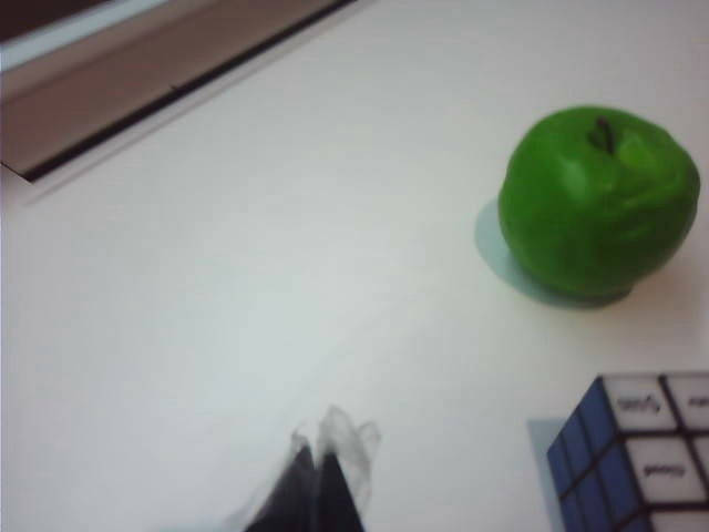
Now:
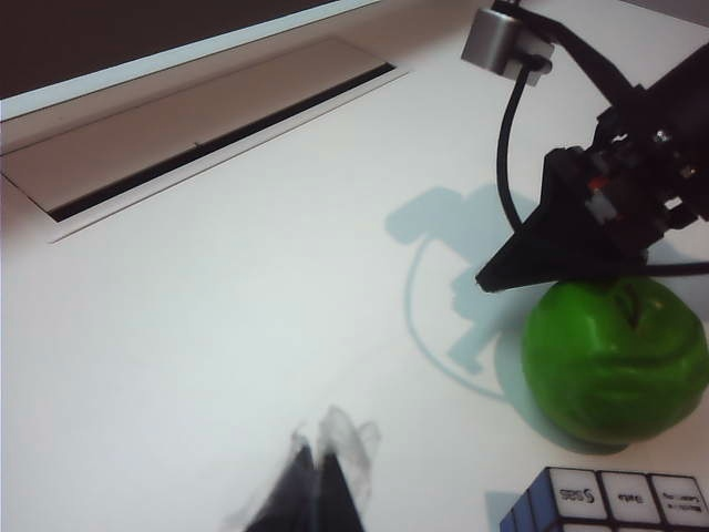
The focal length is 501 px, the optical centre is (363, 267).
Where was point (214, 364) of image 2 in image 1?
[212, 312]
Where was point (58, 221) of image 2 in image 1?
[31, 181]
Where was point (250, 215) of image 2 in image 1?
[238, 154]
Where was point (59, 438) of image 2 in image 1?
[50, 405]
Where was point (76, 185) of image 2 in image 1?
[48, 143]
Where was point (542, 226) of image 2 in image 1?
moved
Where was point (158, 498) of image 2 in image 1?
[164, 457]
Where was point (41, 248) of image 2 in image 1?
[16, 212]
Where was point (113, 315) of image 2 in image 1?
[98, 272]
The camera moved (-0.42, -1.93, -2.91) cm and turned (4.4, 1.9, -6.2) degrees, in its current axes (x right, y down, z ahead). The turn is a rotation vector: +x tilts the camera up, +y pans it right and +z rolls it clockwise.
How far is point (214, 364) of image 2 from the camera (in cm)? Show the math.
Same point in image 1: (212, 312)
Lens distortion: small
With the camera's turn undone = (212, 312) rotated by (-4.4, -1.9, 6.2) degrees = (186, 334)
Shift in y = 334 - 364 = -30 px
Pixels from centre = 334 - 267 = 67 px
Depth = (focal length × move down - pixels from centre × move ahead) / shift = (501 × (-1.93) - 67 × (-2.91)) / (-30) = (-966.93 - (-194.97)) / (-30) = -771.96 / (-30) = 25.7 cm
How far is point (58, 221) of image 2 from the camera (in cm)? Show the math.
Same point in image 1: (31, 181)
Lens distortion: small
With the camera's turn undone = (31, 181) rotated by (-4.4, -1.9, 6.2) degrees = (20, 182)
Shift in y = 182 - 221 = -39 px
Pixels from centre = 182 - 267 = -85 px
Depth = (focal length × move down - pixels from centre × move ahead) / shift = (501 × (-1.93) - (-85) × (-2.91)) / (-39) = (-966.93 - 247.35) / (-39) = -1214.28 / (-39) = 31.1 cm
